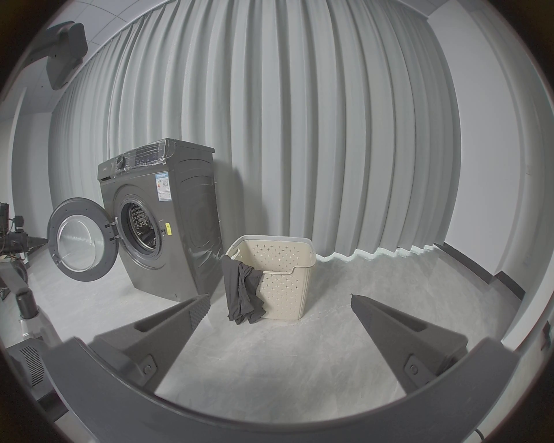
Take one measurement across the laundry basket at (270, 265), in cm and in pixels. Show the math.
Real size ≈ 43.1 cm
Endpoints: (268, 318), (272, 236)
Size in the image = √((272 - 268)² + (318 - 236)²) = 82 px
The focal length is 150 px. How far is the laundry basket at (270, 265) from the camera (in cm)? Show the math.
Distance from the camera = focal length × real size / size in the image = 150 × 43.1 / 82 = 78.8 cm
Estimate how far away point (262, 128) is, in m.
0.944
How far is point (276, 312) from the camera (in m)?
0.661
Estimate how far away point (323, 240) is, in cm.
115.3
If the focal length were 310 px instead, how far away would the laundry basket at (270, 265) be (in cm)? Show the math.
Distance from the camera = focal length × real size / size in the image = 310 × 43.1 / 82 = 162.9 cm
